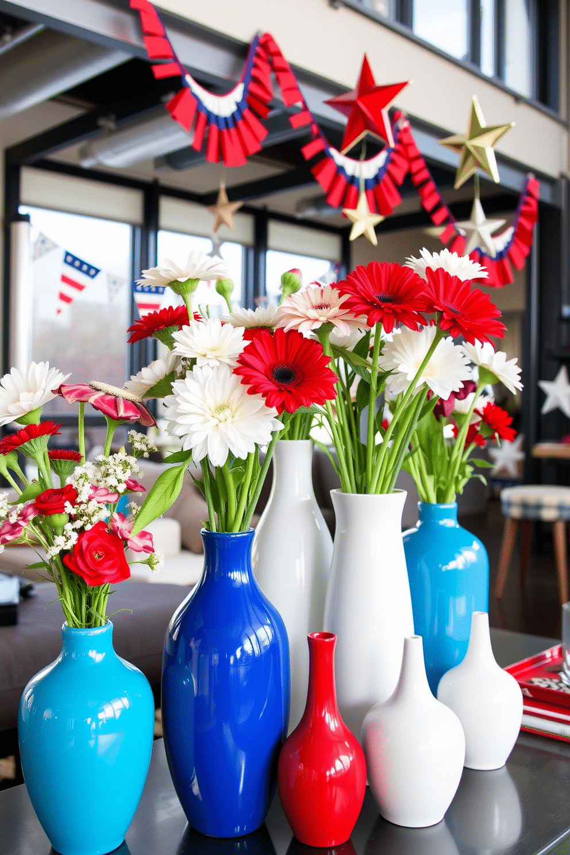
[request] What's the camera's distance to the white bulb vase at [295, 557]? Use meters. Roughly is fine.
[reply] about 1.22 meters
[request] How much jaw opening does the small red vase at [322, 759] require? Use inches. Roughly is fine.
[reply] about 3 inches
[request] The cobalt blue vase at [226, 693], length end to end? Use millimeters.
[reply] about 270 millimeters
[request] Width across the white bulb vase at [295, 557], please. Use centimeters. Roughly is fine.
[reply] about 8 centimeters
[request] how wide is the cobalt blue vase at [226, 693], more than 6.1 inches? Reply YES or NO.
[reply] NO
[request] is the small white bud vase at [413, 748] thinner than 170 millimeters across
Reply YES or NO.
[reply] YES
